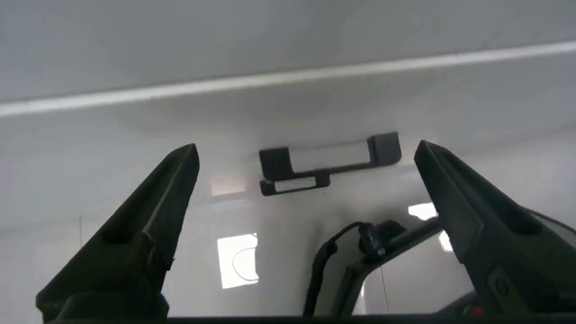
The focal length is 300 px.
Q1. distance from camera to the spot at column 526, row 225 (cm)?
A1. About 8.2 cm

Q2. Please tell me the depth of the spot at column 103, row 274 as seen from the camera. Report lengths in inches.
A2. About 2.8 in

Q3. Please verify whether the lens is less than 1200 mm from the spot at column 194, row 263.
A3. Yes

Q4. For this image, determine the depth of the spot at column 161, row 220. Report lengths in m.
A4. About 0.092 m

